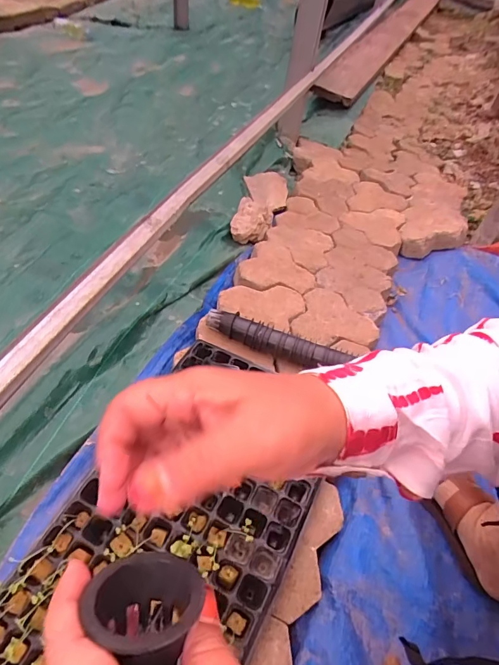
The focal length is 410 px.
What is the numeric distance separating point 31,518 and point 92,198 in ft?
2.520

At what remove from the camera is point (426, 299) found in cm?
96.4

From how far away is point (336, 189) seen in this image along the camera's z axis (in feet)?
4.001

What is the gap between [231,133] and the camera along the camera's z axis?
4.303ft

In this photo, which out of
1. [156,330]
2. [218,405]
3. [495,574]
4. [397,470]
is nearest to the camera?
[218,405]

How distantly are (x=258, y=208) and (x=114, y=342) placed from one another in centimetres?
53.2

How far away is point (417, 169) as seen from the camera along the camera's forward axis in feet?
4.584

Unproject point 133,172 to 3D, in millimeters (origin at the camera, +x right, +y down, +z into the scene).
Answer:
(-328, -451, 1156)

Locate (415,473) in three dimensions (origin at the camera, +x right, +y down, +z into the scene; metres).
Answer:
(0.100, 0.085, 0.247)

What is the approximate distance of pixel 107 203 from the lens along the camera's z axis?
1024mm

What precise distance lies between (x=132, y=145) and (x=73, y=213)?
40.4 centimetres

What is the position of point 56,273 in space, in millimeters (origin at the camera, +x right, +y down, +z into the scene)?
(-383, -116, 813)

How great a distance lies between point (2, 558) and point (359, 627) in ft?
1.560

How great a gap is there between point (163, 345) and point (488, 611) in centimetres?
63.6

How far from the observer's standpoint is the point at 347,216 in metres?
1.138

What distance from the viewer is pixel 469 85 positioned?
6.260ft

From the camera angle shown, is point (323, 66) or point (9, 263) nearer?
point (9, 263)

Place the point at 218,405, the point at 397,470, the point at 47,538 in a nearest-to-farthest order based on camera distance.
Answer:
the point at 218,405
the point at 397,470
the point at 47,538

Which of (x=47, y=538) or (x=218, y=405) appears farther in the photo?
(x=47, y=538)

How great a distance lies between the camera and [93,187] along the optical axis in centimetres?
109.1

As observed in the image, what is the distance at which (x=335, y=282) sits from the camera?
36.58 inches

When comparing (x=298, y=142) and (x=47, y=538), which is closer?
(x=47, y=538)

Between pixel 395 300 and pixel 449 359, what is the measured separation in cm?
73.2
